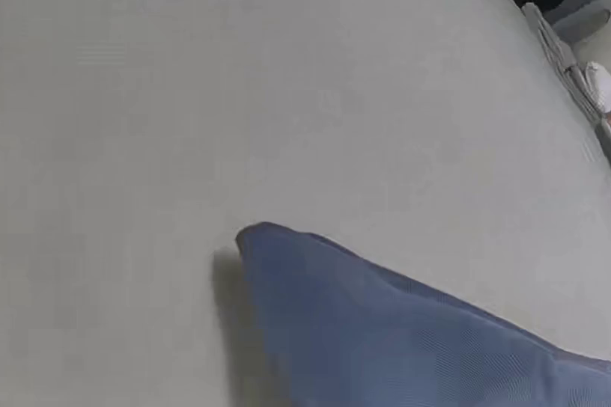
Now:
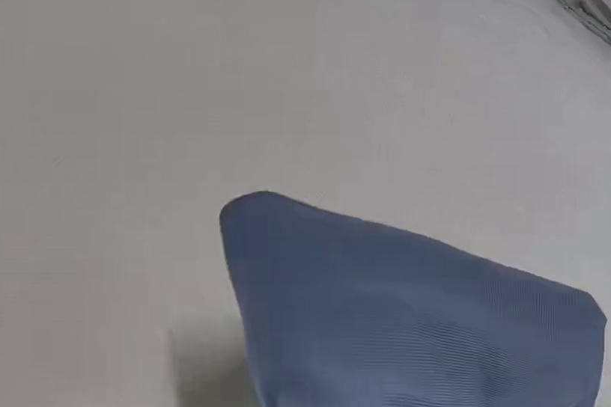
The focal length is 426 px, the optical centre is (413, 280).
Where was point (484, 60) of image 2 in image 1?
[480, 56]
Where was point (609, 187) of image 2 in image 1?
[571, 206]
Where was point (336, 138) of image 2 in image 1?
[344, 24]
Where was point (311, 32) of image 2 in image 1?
out of view
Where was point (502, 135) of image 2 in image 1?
[487, 111]
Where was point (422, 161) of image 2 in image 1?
[415, 83]
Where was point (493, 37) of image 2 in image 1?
[490, 48]
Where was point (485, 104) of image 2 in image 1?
[476, 82]
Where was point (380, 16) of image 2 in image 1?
out of view
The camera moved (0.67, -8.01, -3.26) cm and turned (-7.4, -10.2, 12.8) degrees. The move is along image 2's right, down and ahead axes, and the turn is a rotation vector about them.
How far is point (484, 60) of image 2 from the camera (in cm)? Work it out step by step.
Match in image 1: (480, 56)
Lens distortion: too large to triangulate
Depth ≈ 39.2 cm
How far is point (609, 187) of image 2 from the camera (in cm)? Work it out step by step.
Match in image 1: (571, 206)
Lens distortion: too large to triangulate
Depth ≈ 43.1 cm
